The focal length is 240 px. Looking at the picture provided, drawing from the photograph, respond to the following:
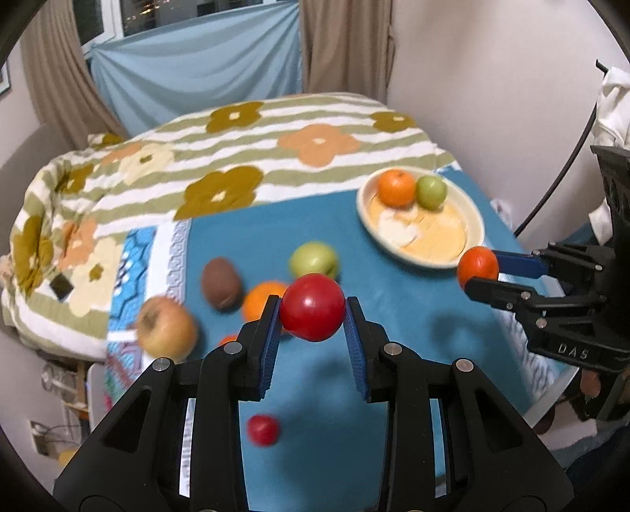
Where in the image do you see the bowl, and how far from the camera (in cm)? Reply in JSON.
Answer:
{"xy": [475, 236], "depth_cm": 30.3}

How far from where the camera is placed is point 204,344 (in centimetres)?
23.7

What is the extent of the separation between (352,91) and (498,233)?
138.3 centimetres

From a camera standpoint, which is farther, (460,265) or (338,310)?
(460,265)

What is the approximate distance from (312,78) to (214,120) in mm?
646

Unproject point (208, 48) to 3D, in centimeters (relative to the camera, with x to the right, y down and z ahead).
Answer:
(-60.4, -110.4, 96.7)

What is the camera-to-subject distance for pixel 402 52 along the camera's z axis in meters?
0.98

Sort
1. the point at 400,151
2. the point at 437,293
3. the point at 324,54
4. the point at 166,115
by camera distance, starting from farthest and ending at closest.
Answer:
the point at 166,115, the point at 324,54, the point at 400,151, the point at 437,293

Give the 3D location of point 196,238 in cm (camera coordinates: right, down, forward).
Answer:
(-17.4, -0.4, 33.3)

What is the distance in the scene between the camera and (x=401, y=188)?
331mm

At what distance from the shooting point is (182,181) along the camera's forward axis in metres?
0.72

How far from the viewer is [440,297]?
0.892 feet

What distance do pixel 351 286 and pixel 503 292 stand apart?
185mm

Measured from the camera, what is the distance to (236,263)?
1.005 ft

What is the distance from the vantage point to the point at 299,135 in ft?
2.80

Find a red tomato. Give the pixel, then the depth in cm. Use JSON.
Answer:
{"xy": [313, 313], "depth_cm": 10.3}

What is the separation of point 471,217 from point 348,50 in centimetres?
133.5

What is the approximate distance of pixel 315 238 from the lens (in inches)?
13.08

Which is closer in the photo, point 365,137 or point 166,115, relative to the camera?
point 365,137
